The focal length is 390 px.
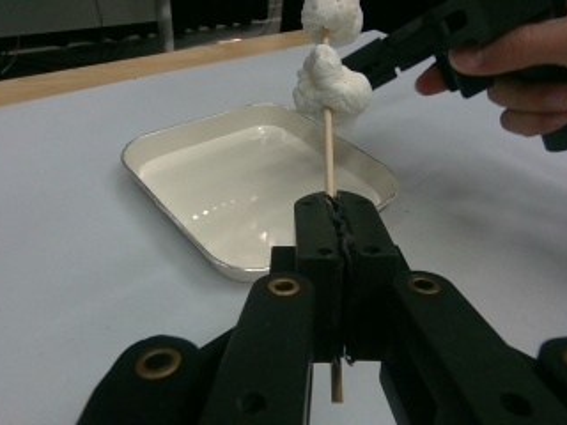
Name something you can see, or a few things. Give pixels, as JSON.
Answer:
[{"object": "thin wooden skewer", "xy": [330, 156]}]

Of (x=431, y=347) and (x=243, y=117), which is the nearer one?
(x=431, y=347)

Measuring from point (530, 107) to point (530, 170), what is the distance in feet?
0.51

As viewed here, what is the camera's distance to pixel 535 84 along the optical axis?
201mm

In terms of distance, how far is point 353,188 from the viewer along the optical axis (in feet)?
0.93

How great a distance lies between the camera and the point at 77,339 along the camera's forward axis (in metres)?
0.18

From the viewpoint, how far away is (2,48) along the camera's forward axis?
62.69 inches

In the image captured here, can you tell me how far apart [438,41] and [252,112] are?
6.58 inches

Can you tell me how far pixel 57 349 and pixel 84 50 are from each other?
6.813 feet

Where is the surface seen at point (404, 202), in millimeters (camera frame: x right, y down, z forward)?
(89, -7, 280)

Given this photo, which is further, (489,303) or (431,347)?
(489,303)

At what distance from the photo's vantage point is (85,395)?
161mm

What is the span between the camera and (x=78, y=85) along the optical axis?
402 millimetres

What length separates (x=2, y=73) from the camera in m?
1.57

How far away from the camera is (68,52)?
1829mm

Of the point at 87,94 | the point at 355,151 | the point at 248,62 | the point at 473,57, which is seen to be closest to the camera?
the point at 473,57

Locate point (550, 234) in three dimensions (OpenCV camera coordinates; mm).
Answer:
(193, 16, 271)

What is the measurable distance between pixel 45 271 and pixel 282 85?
29.1 centimetres
